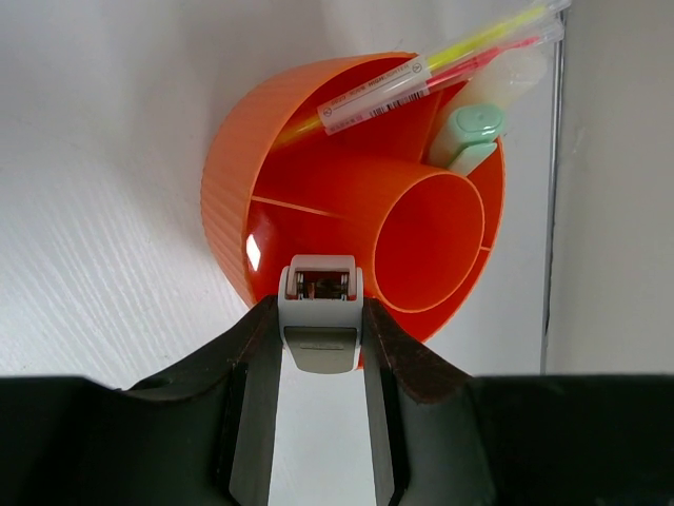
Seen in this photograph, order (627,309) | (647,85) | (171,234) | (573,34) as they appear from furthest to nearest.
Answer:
(627,309)
(573,34)
(647,85)
(171,234)

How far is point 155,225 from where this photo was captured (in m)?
0.22

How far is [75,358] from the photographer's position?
223 mm

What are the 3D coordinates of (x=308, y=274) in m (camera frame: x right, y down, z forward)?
(-0.011, 0.005, 0.137)

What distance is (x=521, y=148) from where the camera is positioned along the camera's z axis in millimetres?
360

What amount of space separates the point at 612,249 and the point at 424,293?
32.8 cm

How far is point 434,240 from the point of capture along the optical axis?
0.20 metres

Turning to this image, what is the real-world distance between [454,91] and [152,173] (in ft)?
0.50

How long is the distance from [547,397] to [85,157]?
0.724 ft

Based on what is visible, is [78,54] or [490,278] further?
[490,278]

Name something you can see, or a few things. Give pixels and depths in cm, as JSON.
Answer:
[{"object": "pale green marker", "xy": [474, 127], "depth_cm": 15.7}, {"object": "yellow pen", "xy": [479, 40], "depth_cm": 15.2}, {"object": "pink pen", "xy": [421, 82], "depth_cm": 16.2}, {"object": "flat grey-white stick", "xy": [321, 327], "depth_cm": 12.3}]

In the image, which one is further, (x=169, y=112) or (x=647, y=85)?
(x=647, y=85)

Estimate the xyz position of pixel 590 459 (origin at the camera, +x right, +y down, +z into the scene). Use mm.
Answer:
(19, 15, 31)

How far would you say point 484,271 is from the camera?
0.39 metres

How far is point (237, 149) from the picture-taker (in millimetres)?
171

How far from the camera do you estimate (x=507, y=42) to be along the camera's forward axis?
5.89 inches

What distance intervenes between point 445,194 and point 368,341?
9.1 centimetres

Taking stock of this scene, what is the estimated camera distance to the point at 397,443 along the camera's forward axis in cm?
3.1
